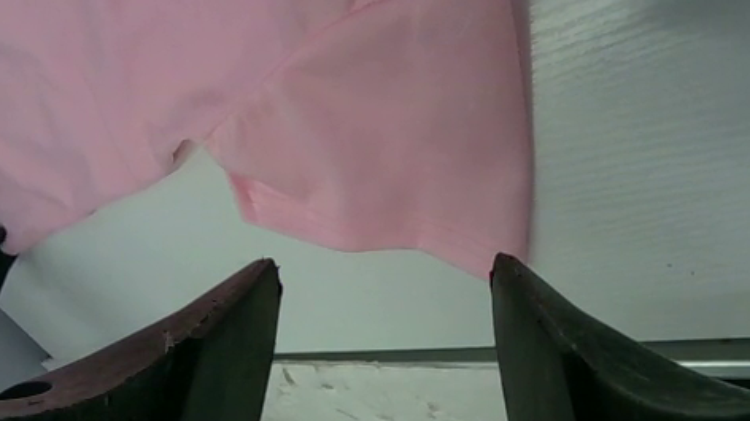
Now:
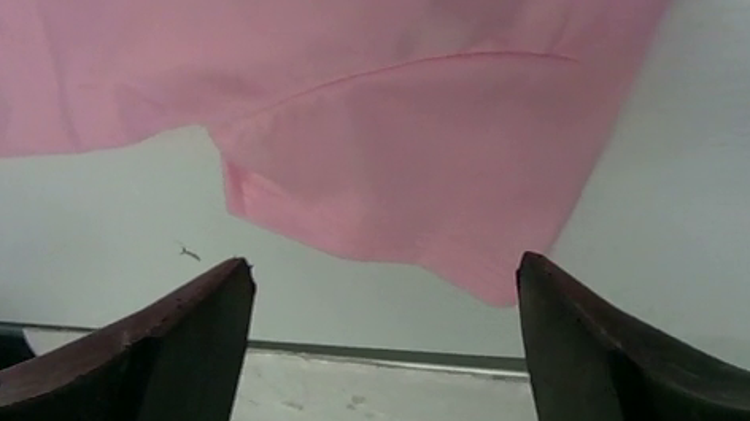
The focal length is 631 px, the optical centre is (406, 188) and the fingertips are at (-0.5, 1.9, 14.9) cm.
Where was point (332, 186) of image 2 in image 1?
[308, 178]
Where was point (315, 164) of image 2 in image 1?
[287, 158]
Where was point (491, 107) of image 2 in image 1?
[399, 60]
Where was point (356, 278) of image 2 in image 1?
[380, 274]
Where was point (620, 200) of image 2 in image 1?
[573, 133]
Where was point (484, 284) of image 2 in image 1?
[481, 261]
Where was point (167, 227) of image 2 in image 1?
[224, 248]
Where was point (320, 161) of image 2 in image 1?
[289, 154]
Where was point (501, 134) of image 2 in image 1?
[420, 86]
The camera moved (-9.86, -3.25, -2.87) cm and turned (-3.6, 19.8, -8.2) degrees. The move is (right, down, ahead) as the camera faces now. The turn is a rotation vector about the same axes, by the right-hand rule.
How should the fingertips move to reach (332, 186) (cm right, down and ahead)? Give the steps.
Same point in image 1: (308, 178)
Lens distortion: small
With the camera's turn undone = (308, 178) rotated by (3.6, -19.8, 8.2) degrees = (67, 101)
Shift in x = 67 - 332 = -265 px
Pixels from centre = 67 - 406 = -339 px
Depth = (focal length * move right - pixels from centre * move ahead) / shift = (631 * (-9.86) - (-339) * (-2.87)) / (-265) = (-6221.66 - 972.93) / (-265) = -7194.59 / (-265) = 27.1 cm
Right of the camera = (x - centre x) * depth / focal length = (332 - 406) * 27.1 / 631 = -3.2 cm
Down from the camera = (y - centre y) * depth / focal length = (186 - 188) * 27.1 / 631 = -0.1 cm
From the fingertips = (right, down, depth) - fingertips = (-3.2, -0.1, 27.1) - (-0.5, 1.9, 14.9) = (-2.7, -2.0, 12.2) cm
Between the fingers? no
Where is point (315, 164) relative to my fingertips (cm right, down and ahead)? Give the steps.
Same point in image 1: (287, 158)
Lens distortion: small
With the camera's turn undone = (287, 158) rotated by (3.6, -19.8, 8.2) degrees = (44, 74)
Shift in x = 44 - 315 = -271 px
Pixels from centre = 44 - 406 = -362 px
Depth = (focal length * move right - pixels from centre * move ahead) / shift = (631 * (-9.86) - (-362) * (-2.87)) / (-271) = (-6221.66 - 1038.94) / (-271) = -7260.6 / (-271) = 26.8 cm
Right of the camera = (x - centre x) * depth / focal length = (315 - 406) * 26.8 / 631 = -3.9 cm
Down from the camera = (y - centre y) * depth / focal length = (164 - 188) * 26.8 / 631 = -1.0 cm
From the fingertips = (right, down, depth) - fingertips = (-3.9, -1.0, 26.8) - (-0.5, 1.9, 14.9) = (-3.4, -2.9, 11.9) cm
Between the fingers? no
